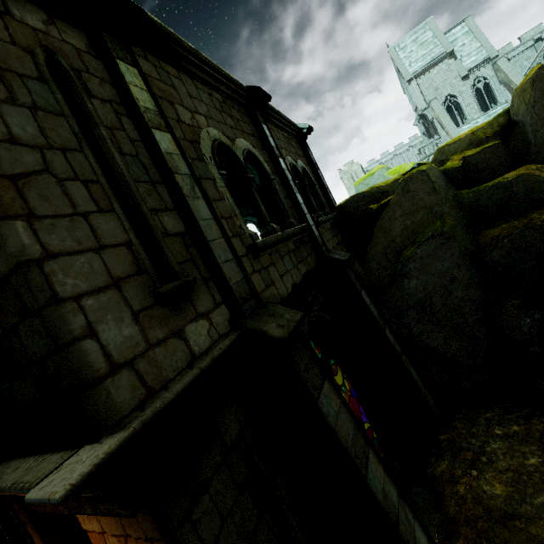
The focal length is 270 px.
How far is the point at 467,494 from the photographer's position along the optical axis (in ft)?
16.4

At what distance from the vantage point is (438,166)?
9.26 metres

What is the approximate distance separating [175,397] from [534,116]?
1121 centimetres

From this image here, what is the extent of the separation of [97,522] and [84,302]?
2183 mm

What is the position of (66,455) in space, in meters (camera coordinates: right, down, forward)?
(-1.43, 1.28, 1.90)

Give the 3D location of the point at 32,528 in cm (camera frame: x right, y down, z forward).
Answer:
(-224, 239, 254)

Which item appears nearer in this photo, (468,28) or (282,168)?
(282,168)

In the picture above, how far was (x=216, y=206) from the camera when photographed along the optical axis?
372 centimetres

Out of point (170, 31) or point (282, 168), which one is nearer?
point (170, 31)

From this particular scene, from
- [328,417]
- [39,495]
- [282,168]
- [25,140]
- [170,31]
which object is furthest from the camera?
[282,168]

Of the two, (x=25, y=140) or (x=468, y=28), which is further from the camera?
(x=468, y=28)

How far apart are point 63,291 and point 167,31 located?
4147mm

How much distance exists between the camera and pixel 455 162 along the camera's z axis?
835 centimetres

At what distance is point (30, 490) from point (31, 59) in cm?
336

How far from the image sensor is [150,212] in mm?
2863

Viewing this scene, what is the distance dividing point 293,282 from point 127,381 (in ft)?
10.5

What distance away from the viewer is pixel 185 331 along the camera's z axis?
2.64 m

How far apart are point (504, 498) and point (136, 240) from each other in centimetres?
705

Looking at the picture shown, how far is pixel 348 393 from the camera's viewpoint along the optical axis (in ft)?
22.0

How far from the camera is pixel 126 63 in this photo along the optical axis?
332 cm

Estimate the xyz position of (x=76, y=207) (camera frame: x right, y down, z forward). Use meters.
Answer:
(-1.59, -0.52, 2.22)

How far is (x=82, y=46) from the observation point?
9.71 ft

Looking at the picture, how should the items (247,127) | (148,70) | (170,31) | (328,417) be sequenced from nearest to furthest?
(328,417) < (148,70) < (170,31) < (247,127)
